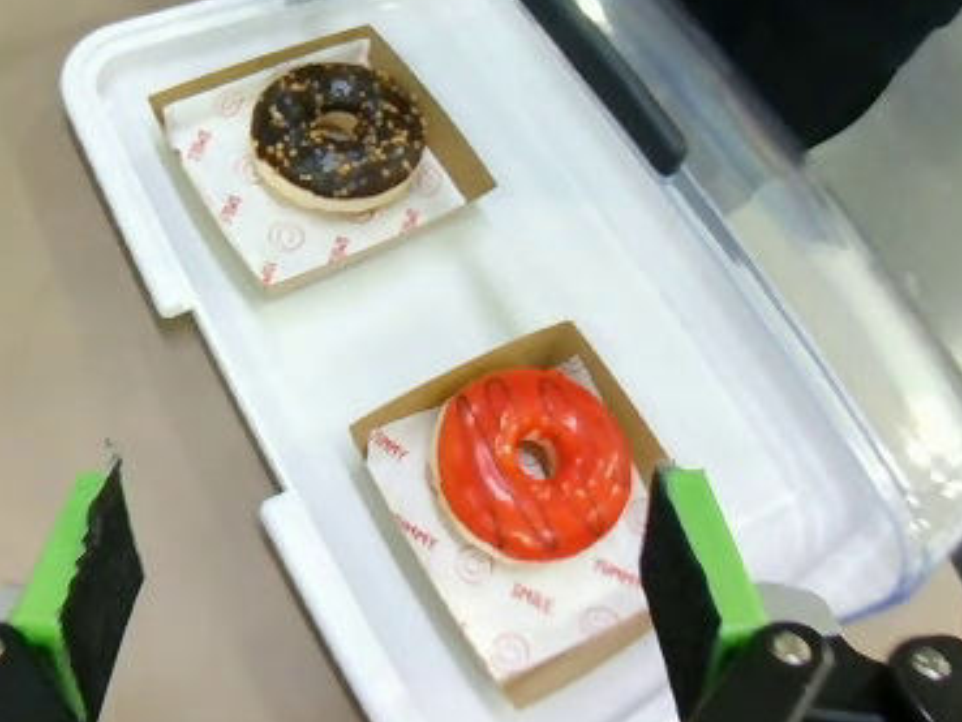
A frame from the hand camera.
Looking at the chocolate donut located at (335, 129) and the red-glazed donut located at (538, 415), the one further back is the chocolate donut.
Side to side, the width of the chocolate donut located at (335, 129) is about 9.0 centimeters.
